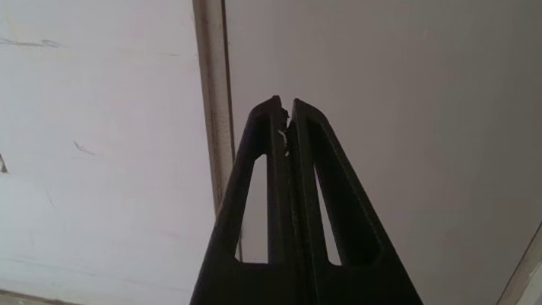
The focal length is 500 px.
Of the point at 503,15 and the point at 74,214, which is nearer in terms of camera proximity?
the point at 503,15

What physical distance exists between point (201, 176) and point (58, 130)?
0.809 ft

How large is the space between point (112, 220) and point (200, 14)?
18.94 inches

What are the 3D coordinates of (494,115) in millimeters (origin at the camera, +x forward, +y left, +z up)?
(696, -303, 51)

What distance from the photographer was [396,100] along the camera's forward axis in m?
0.702

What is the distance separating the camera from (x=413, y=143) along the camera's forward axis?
0.750m

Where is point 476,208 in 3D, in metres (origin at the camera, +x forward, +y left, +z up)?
(0.816, -0.325, -0.088)

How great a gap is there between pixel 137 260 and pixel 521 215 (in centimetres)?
71.8

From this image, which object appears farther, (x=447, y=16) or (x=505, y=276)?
(x=505, y=276)

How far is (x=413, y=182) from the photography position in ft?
2.630

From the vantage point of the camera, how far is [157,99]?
2.395 feet

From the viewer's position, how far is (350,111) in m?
0.729

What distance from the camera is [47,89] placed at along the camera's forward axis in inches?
29.39

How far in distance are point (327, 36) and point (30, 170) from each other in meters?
0.592

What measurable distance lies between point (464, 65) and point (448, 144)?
13.5 centimetres

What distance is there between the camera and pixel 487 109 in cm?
69.0

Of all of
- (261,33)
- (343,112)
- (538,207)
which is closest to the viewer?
(261,33)

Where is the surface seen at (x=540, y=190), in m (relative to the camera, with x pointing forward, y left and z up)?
(0.771, -0.403, -0.056)

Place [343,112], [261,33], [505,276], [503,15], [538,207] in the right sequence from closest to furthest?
[503,15]
[261,33]
[343,112]
[538,207]
[505,276]

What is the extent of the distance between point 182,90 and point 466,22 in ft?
1.257

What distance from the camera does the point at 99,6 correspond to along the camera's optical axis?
0.637 m

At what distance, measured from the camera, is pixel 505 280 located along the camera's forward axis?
0.921 m

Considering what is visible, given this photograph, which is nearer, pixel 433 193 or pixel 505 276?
pixel 433 193
